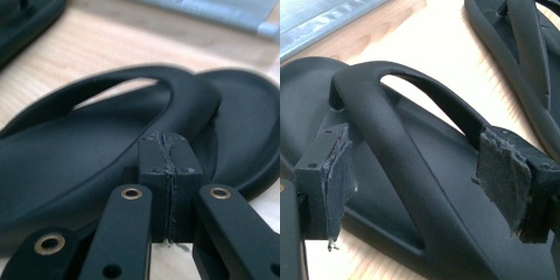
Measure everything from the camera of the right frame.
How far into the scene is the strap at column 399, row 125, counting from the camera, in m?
The camera is 0.147 m from the strap at column 399, row 125.
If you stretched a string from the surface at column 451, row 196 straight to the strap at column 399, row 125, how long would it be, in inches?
~2.5 in
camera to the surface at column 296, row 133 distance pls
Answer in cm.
I'd estimate 17.2 cm.
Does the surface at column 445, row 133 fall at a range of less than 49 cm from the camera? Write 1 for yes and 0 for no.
1
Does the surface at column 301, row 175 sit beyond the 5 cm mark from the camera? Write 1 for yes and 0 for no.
1
